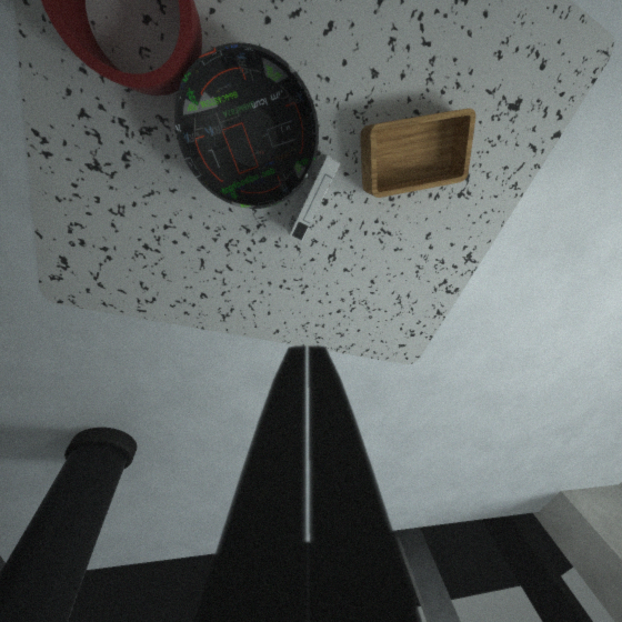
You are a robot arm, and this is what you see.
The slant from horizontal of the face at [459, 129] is 88 degrees.
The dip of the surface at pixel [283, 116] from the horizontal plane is 41 degrees.
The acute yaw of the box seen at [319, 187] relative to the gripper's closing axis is 63 degrees.
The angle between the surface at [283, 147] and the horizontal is 38 degrees.
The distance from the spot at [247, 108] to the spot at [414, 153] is 17.6 centimetres.
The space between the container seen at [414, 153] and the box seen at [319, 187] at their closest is 3.0 centimetres.
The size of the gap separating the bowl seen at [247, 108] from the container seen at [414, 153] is 5.4 centimetres.
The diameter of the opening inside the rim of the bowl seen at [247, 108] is 11.1 centimetres.
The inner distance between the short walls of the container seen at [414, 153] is 9.5 centimetres.
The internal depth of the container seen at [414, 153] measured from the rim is 2.5 centimetres.
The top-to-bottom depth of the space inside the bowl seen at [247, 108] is 4.4 centimetres.
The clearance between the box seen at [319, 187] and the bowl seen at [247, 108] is 1.5 centimetres.
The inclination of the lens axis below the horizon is 58 degrees.
